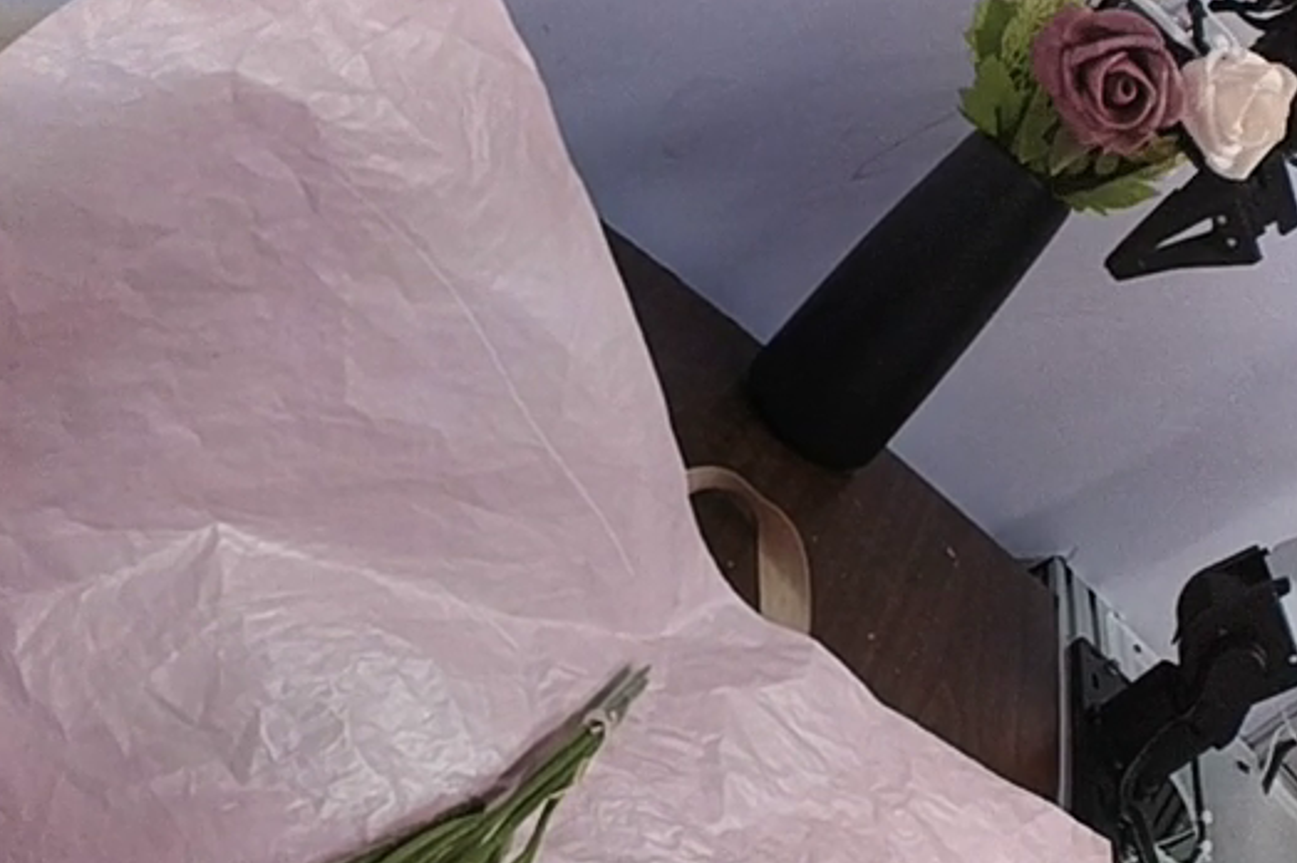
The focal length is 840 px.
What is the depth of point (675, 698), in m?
0.307
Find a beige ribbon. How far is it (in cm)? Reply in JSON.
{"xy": [779, 549], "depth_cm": 40.6}
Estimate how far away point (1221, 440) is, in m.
0.556
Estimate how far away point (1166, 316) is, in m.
0.531
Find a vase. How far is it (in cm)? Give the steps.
Location: (861, 353)
Edges: (849, 256), (962, 353)
Apparent span = √((962 - 849)² + (353 - 256)²) = 149 px
True span ≈ 8.6 cm
Distance from the camera = focal length · true span / apparent span = 840 · 8.6 / 149 = 48.5 cm
